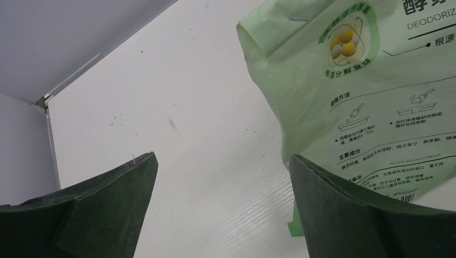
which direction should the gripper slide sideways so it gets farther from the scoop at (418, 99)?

Left

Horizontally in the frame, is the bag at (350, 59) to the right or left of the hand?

Right

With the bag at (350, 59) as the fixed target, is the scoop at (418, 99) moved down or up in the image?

Up

